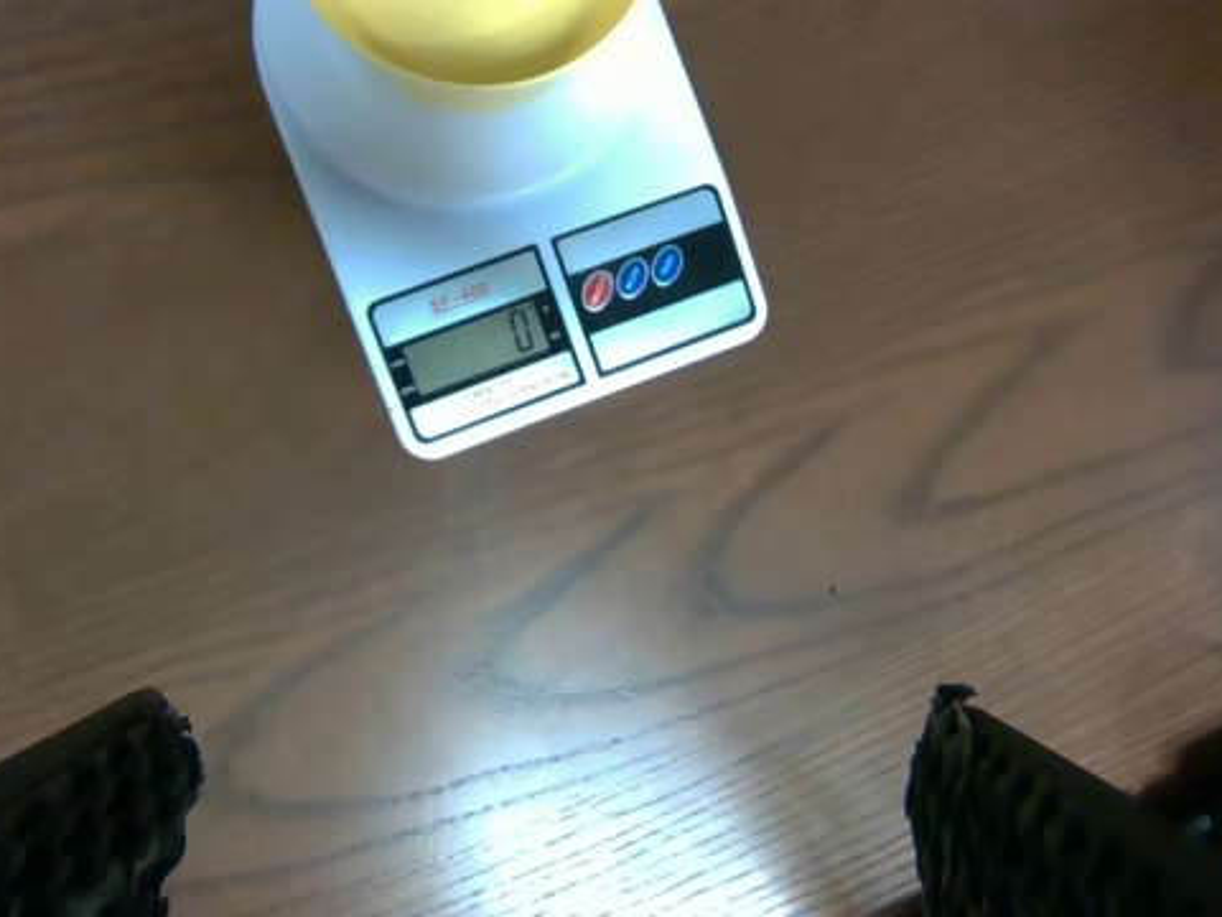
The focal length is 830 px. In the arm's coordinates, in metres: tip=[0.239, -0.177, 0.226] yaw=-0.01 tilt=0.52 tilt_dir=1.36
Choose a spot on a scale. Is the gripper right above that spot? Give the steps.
Scale: pixel (505, 179)
Spot straight below the gripper: (490, 576)
Error right in the image ≈ 0.002 m
Error up in the image ≈ 0.144 m
Image right, in the arm's axes = (cos(yaw), sin(yaw)) = (cos(-0.01), sin(-0.01)) = (1.000, -0.010)
Image up, in the arm's axes = (-sin(yaw), cos(yaw)) = (0.010, 1.000)
Move = error right × image right + error up × image up = 0.002 × (1.000, -0.010) + 0.144 × (0.010, 1.000) = (0.003, 0.144) m
New position = tip + move = (0.239, -0.177) + (0.003, 0.144) = (0.242, -0.033) m
Length of the move = √(0.003² + 0.144²) = 0.144 m
Lined up (within 0.02 m)? 0.144 ≥ 0.02, so no
